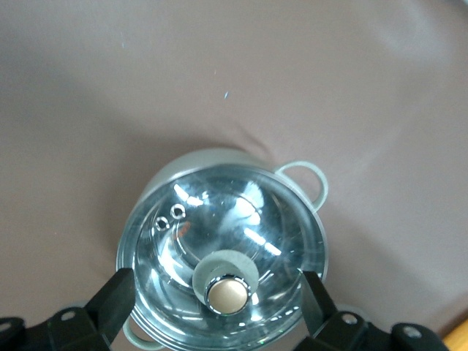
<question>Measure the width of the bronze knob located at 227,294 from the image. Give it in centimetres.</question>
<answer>3.8 centimetres</answer>
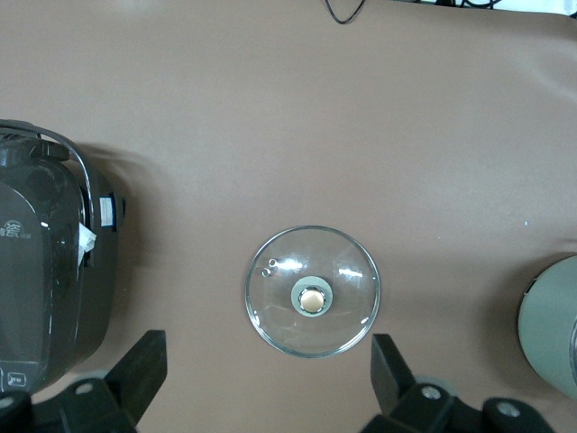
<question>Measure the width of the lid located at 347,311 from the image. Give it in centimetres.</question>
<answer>24.0 centimetres</answer>
